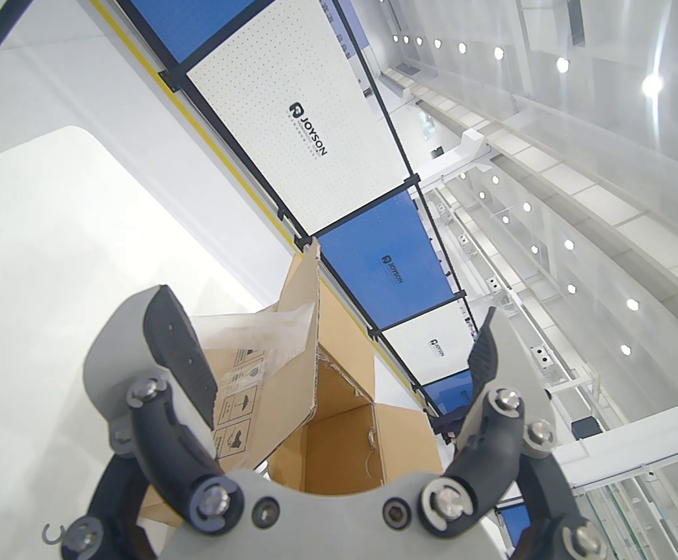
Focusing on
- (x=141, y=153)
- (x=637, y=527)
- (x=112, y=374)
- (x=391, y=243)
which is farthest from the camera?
(x=637, y=527)

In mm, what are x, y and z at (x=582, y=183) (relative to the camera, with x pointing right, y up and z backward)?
(4138, 1658, -5265)

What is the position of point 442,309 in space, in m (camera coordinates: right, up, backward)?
(1.125, -0.326, -3.392)

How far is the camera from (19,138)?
3.182ft

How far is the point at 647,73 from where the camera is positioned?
3557 mm

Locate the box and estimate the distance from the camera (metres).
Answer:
(349, 432), 0.563 metres

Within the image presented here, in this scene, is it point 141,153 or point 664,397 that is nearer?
point 141,153

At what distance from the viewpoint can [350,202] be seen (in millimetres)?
2636

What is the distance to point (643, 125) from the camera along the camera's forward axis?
3.97 meters

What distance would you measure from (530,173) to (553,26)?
7.793ft

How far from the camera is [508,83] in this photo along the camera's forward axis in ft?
19.26

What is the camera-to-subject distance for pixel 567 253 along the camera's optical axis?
230.15 inches

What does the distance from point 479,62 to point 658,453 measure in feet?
23.92

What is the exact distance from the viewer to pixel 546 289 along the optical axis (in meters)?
6.67

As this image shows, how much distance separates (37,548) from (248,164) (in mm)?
2500

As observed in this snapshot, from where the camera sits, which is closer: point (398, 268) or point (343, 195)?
point (343, 195)

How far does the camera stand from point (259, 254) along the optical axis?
84.18 inches

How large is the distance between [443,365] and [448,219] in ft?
13.75
